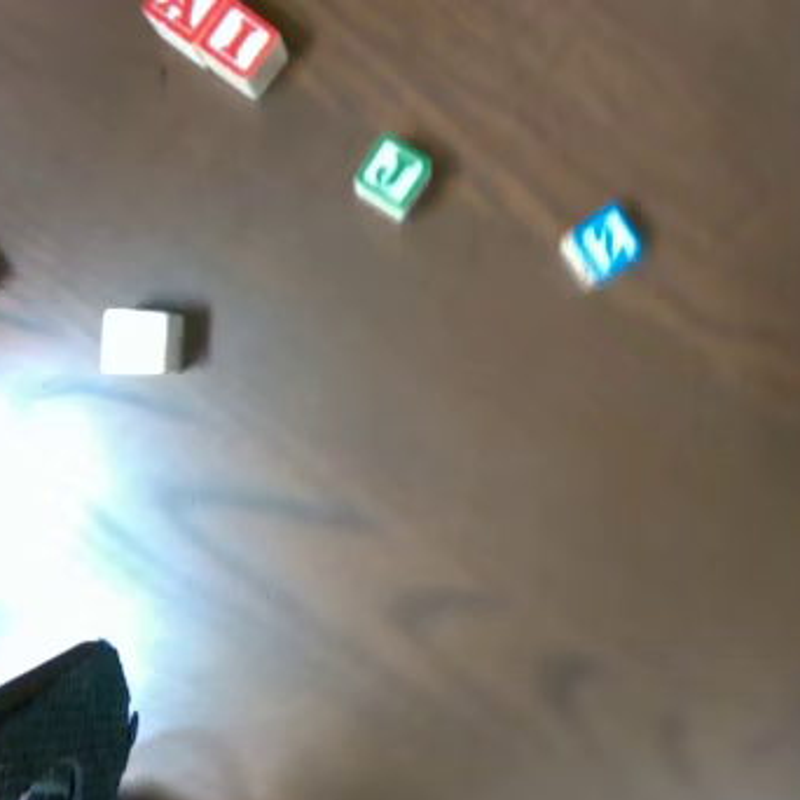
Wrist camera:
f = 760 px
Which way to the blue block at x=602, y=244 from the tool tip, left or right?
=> right
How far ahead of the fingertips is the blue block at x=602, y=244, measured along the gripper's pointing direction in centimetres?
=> about 32.8 cm
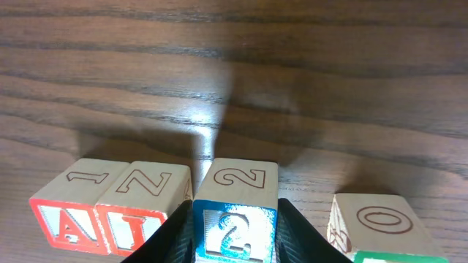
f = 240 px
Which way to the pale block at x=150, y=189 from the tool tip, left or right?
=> left
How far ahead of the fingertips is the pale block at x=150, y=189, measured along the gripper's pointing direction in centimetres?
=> about 0.7 cm
